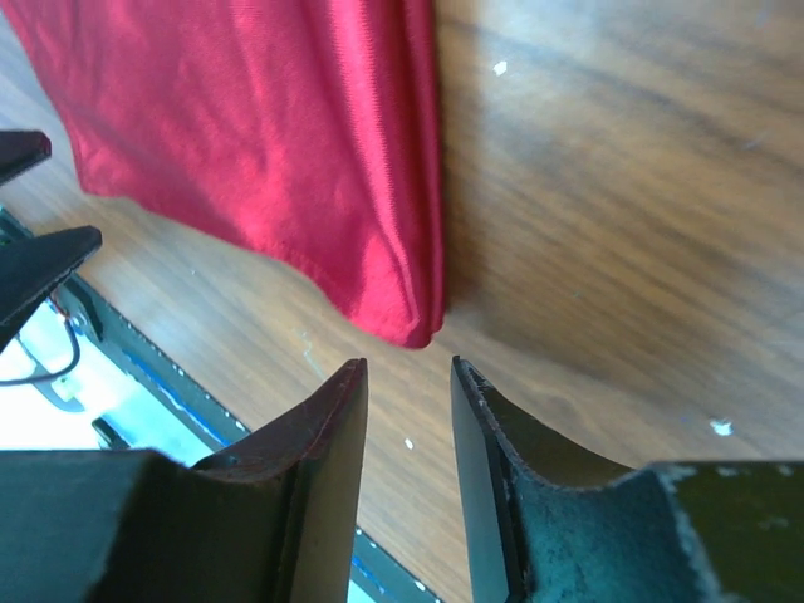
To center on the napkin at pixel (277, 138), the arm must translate left.
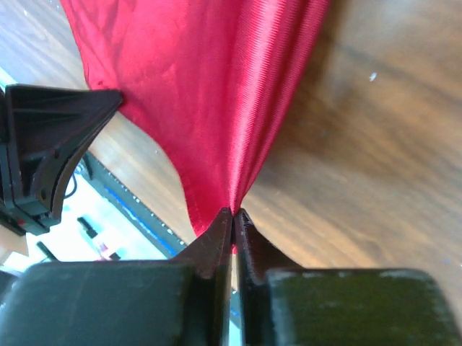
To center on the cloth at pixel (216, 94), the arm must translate left.
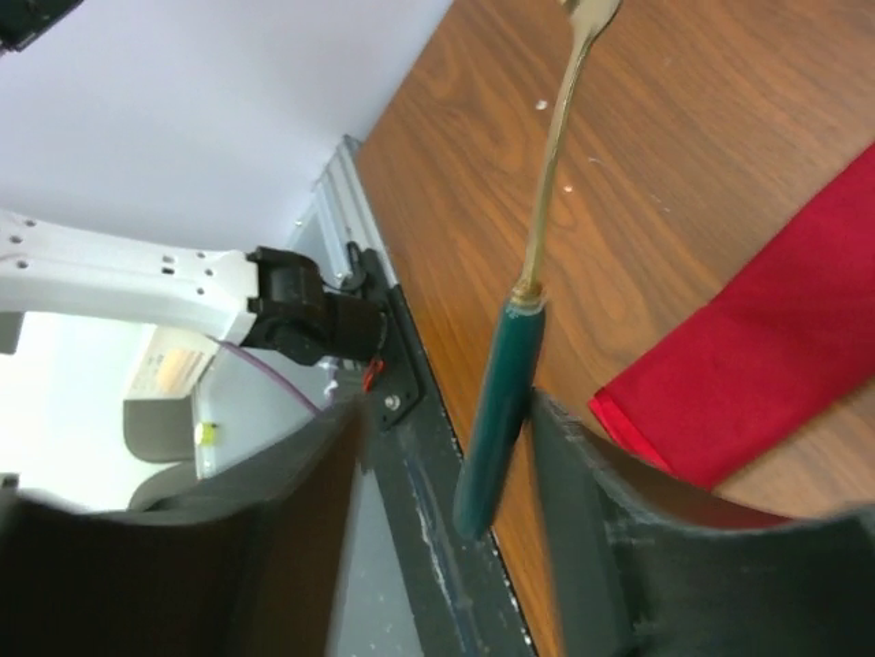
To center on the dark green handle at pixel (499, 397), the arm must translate right.
